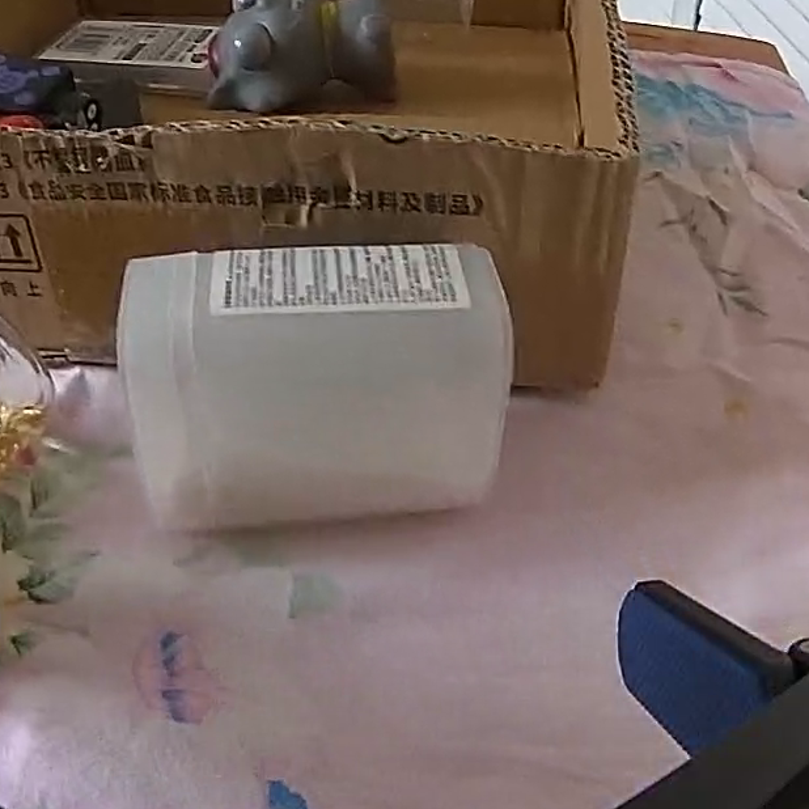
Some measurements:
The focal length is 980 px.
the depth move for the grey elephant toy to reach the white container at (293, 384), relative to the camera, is closer
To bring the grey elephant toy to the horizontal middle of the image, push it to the right.
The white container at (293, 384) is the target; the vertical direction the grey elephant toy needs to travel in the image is down.
